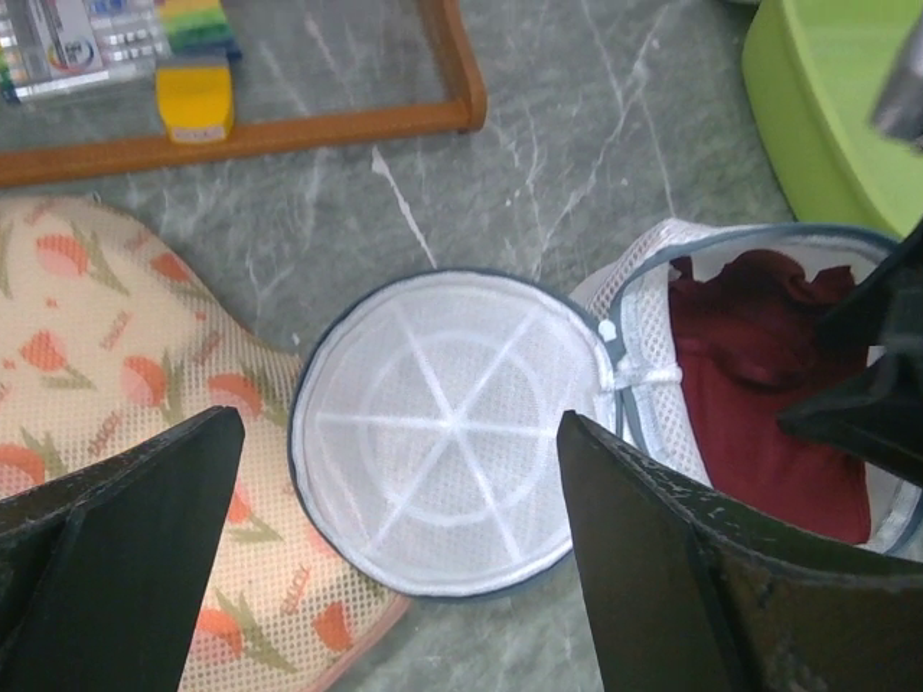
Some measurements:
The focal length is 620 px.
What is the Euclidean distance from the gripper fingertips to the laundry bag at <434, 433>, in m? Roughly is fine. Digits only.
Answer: 0.13
